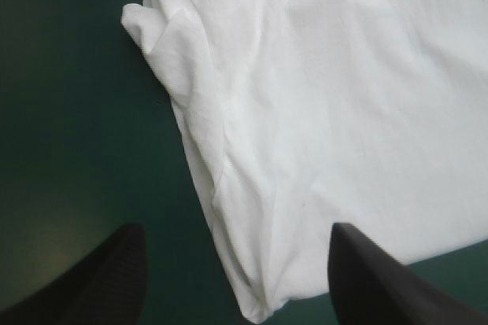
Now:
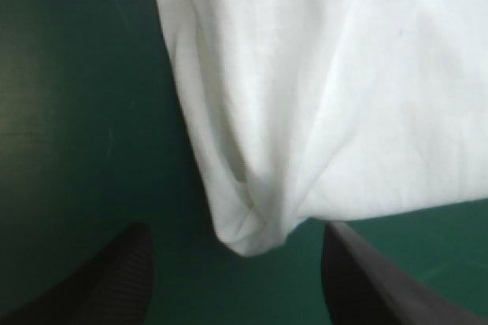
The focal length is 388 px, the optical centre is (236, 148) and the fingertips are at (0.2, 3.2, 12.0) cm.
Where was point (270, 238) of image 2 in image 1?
[266, 311]
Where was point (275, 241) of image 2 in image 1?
[268, 313]
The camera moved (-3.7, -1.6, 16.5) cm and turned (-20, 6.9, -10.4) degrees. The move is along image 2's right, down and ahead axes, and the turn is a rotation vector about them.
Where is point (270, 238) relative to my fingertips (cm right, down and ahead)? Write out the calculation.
Match in image 1: (266, 311)
Lens distortion: small
With the camera's turn undone = (266, 311) rotated by (20, -6.9, 10.4) degrees = (203, 166)
Disparity in y = 166 - 238 = -72 px
Pixels from centre = 166 - 148 = 18 px
Depth = (focal length × move down - pixels from centre × move ahead) / disparity = (388 × (-1.6) - 18 × 16.5) / (-72) = (-620.8 - 297) / (-72) = -917.8 / (-72) = 12.7 cm
Right of the camera = (x - centre x) × depth / focal length = (270 - 236) × 12.7 / 388 = 1.1 cm
Down from the camera = (y - centre y) × depth / focal length = (238 - 148) × 12.7 / 388 = 2.9 cm
From the fingertips = (right, down, depth) - fingertips = (1.1, 2.9, 12.7) - (0.2, 3.2, 12.0) = (0.9, -0.3, 0.7) cm
If I closed now, would that point be between the fingertips? maybe
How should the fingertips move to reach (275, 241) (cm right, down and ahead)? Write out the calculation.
Match in image 1: (268, 313)
Lens distortion: small
With the camera's turn undone = (268, 313) rotated by (20, -6.9, 10.4) degrees = (204, 168)
Disparity in y = 168 - 241 = -73 px
Pixels from centre = 168 - 148 = 20 px
Depth = (focal length × move down - pixels from centre × move ahead) / disparity = (388 × (-1.6) - 20 × 16.5) / (-73) = (-620.8 - 330) / (-73) = -950.8 / (-73) = 13.0 cm
Right of the camera = (x - centre x) × depth / focal length = (275 - 236) × 13.0 / 388 = 1.3 cm
Down from the camera = (y - centre y) × depth / focal length = (241 - 148) × 13.0 / 388 = 3.1 cm
From the fingertips = (right, down, depth) - fingertips = (1.3, 3.1, 13.0) - (0.2, 3.2, 12.0) = (1.1, -0.1, 1.0) cm
If I closed now, would that point be between the fingertips? maybe
